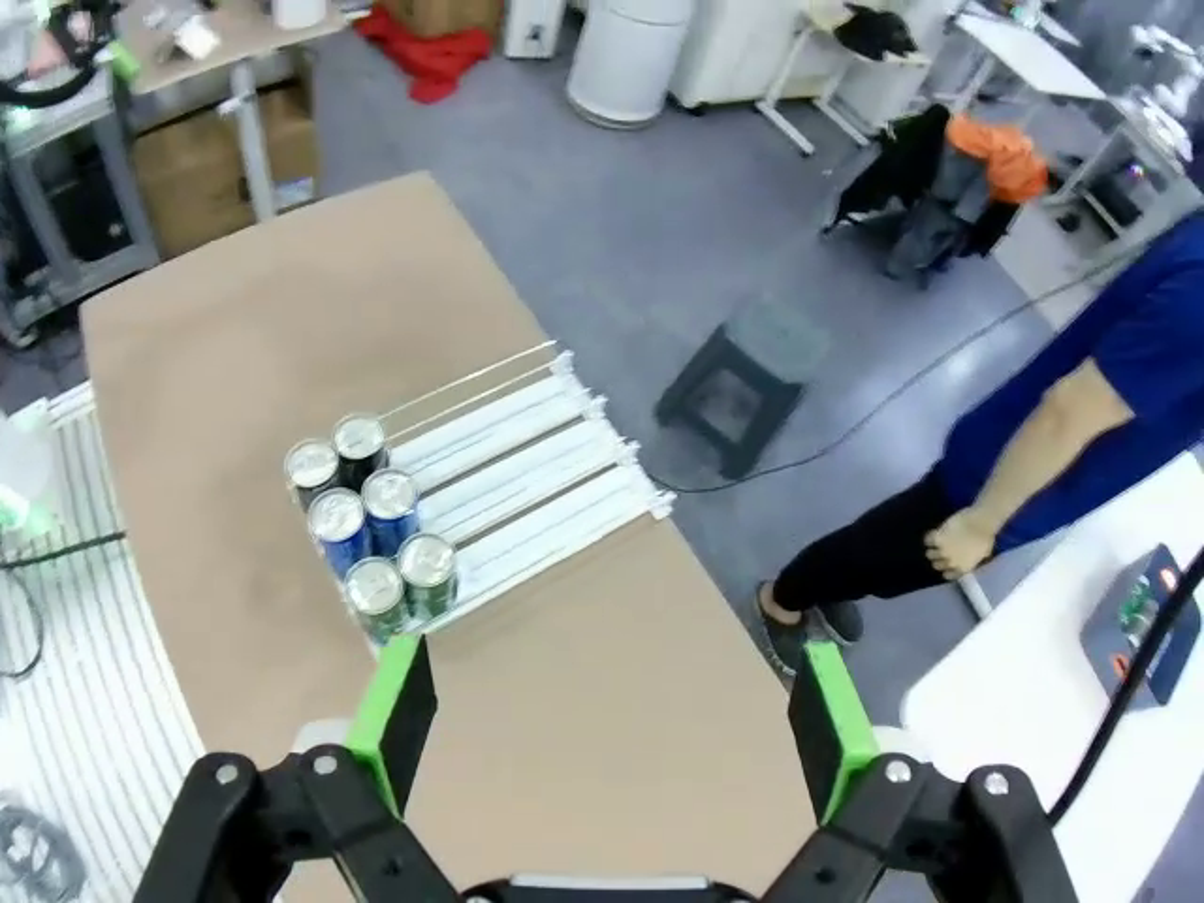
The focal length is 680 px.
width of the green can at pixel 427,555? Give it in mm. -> Around 49mm
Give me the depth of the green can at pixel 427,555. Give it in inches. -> Around 23.3in
